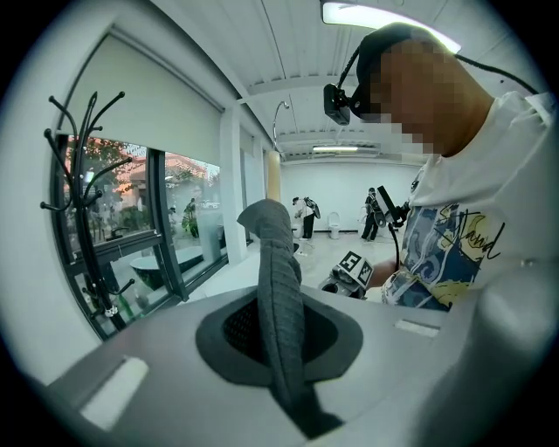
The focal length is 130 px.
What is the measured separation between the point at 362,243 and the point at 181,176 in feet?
13.33

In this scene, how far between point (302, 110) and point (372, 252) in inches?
129.80

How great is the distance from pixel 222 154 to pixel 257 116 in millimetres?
958

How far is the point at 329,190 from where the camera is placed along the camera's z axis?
13.199 feet

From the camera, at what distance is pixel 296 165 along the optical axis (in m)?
4.11

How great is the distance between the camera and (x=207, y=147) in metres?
1.23

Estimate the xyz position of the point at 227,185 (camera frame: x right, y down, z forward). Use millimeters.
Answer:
(-624, -436, 1506)

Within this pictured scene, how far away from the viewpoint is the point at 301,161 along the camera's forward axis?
3.91 metres

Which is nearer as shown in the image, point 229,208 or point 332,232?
point 229,208

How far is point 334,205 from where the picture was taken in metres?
4.07

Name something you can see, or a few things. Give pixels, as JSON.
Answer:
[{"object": "black coat rack", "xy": [83, 201]}]

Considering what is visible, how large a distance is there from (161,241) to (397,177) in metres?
5.73

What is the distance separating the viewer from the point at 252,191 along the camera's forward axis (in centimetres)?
244.4

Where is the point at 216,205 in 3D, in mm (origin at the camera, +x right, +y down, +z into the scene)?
(-837, -211, 1650)

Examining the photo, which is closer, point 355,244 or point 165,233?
point 165,233

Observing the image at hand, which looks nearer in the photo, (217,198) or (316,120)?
(217,198)

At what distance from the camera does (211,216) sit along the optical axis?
1.59 m

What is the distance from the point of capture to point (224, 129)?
1384mm
